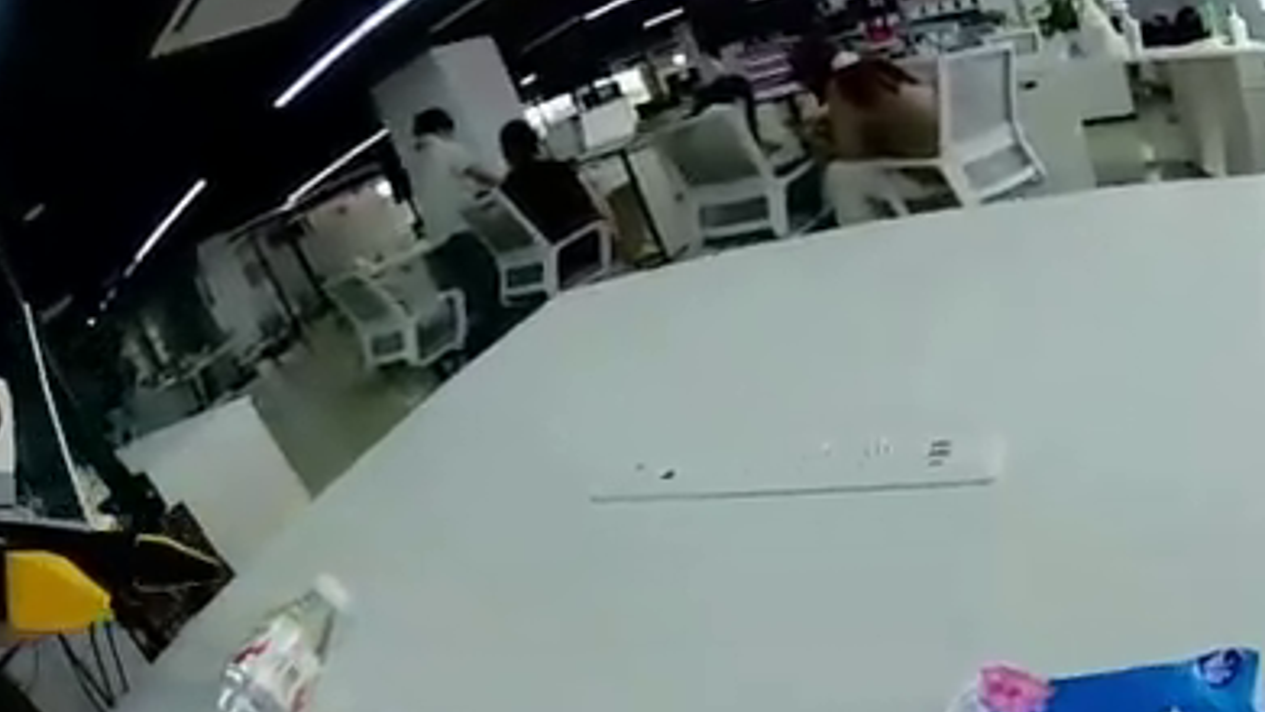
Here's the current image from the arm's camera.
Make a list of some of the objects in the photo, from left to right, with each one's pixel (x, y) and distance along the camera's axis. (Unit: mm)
1. white desk: [224, 464]; 1853 mm
2. white office chair: [386, 328]; 3191 mm
3. white office chair: [532, 267]; 2999 mm
4. white desk: [661, 205]; 3678 mm
5. white office chair: [732, 182]; 2527 mm
6. white office chair: [985, 153]; 1946 mm
7. white desk: [1111, 101]; 3714 mm

